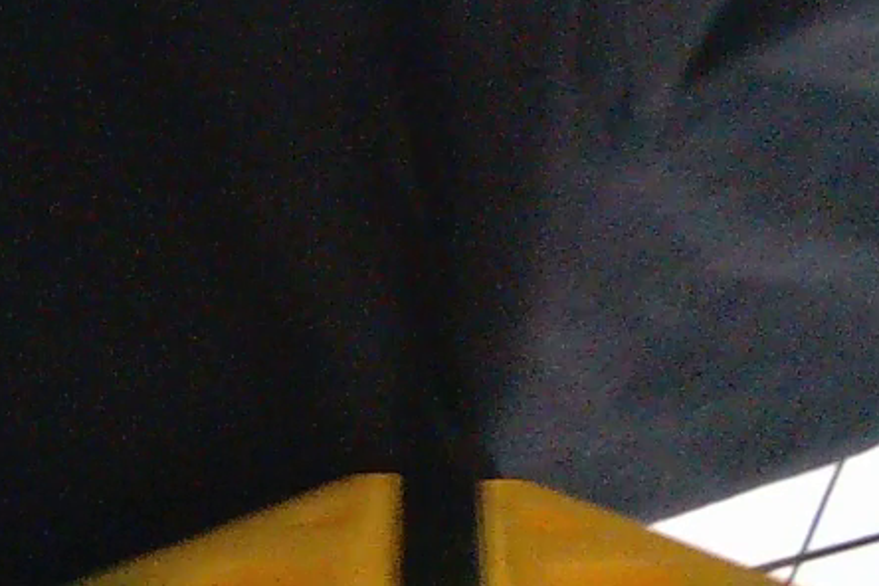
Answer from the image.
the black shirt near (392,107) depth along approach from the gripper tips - 32 mm
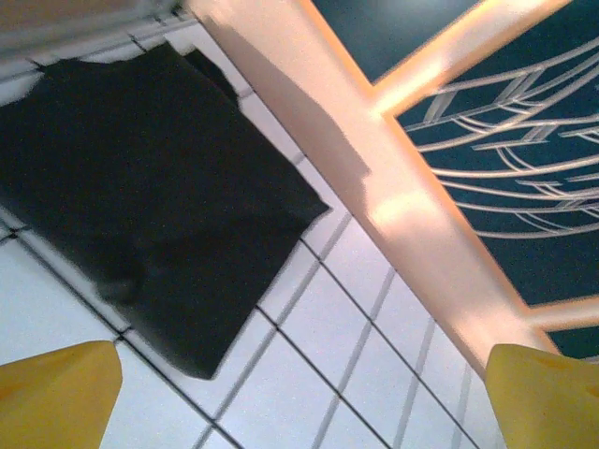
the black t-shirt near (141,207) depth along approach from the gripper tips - 176 mm
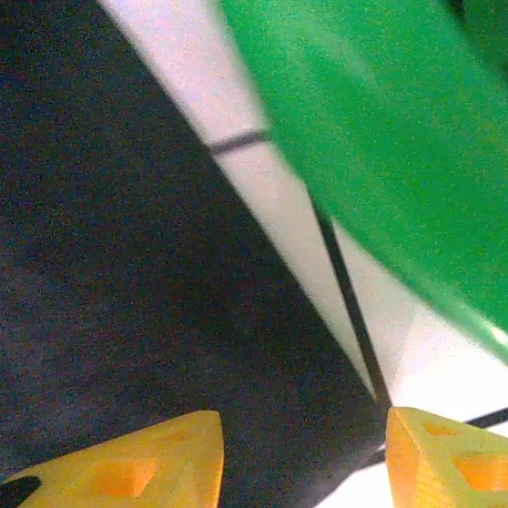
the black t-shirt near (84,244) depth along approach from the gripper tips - 49 mm
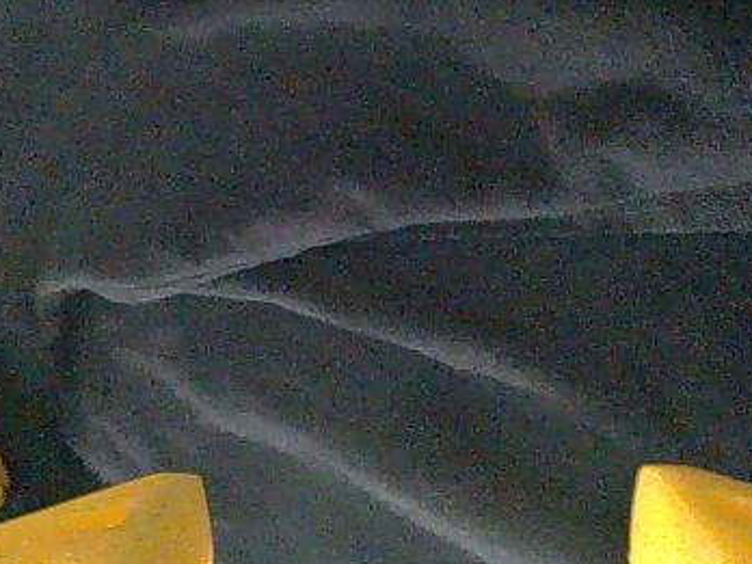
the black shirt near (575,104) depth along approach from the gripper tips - 76 mm
